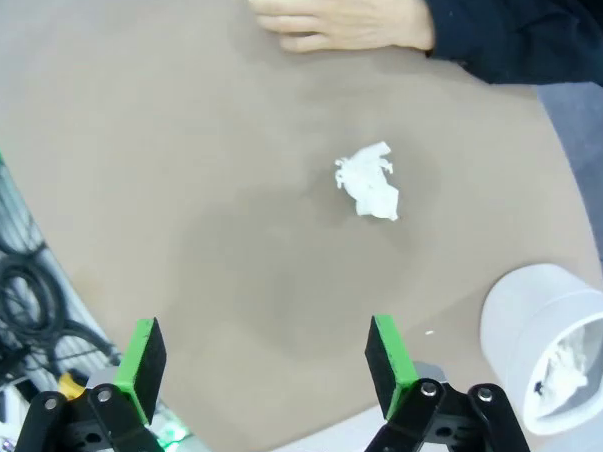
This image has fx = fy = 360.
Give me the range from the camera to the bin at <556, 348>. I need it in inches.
~9.9 in

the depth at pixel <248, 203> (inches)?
~14.5 in

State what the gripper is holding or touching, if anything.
The gripper is open and isn't holding anything.

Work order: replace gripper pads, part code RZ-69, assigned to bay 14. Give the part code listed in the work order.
The part code is RZ-69.

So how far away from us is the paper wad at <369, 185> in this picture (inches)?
~13.7 in

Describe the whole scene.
An open black gripper with green pads points over a tan tabletop with a crumpled white wad on it. A person's hand in a dark sleeve rests at the top, and a white container lies on its side at the right with more crumpled white material inside. Coiled black cables are visible at the left.

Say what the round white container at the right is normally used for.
Holding trash or small items

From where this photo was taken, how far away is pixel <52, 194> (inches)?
~15.2 in

